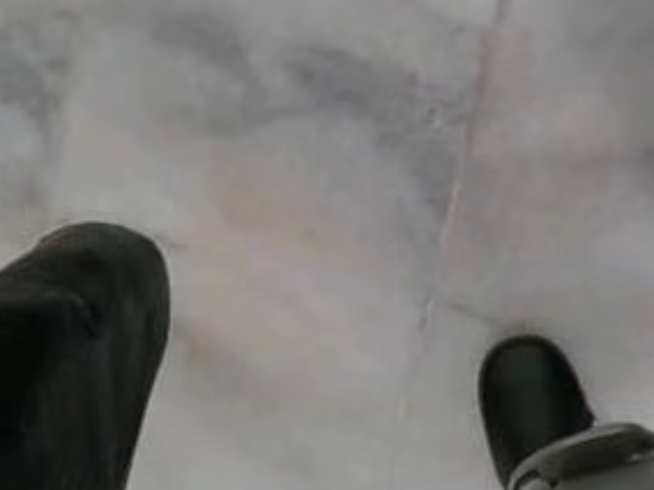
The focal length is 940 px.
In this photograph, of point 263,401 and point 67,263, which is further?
point 263,401

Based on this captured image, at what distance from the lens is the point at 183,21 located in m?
0.650

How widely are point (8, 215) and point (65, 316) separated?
63.3cm

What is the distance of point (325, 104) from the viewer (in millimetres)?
639

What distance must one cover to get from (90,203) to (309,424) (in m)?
0.216

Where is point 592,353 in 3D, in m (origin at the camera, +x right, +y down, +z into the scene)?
(0.178, 0.073, 0.620)

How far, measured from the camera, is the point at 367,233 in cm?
64.1

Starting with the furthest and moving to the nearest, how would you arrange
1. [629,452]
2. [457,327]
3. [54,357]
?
1. [457,327]
2. [629,452]
3. [54,357]

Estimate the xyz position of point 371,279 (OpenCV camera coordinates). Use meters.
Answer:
(0.031, 0.023, 0.641)

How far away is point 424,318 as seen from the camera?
2.091ft

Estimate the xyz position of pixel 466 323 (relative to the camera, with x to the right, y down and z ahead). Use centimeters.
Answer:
(9.5, 5.3, 63.3)

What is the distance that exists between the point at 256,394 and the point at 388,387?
0.091 m

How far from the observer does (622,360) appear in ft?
2.026

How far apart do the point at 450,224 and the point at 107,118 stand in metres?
0.249

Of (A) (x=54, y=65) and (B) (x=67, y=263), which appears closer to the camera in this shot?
(B) (x=67, y=263)

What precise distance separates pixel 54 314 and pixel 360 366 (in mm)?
575

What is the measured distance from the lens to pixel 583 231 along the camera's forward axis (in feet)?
2.029

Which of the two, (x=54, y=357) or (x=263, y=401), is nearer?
(x=54, y=357)

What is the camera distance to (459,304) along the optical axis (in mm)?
633

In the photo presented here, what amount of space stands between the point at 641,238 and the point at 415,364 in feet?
0.571

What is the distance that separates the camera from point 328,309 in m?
0.647

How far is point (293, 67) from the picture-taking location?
64.1 cm

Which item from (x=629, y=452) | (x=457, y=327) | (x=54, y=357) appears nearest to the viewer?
(x=54, y=357)
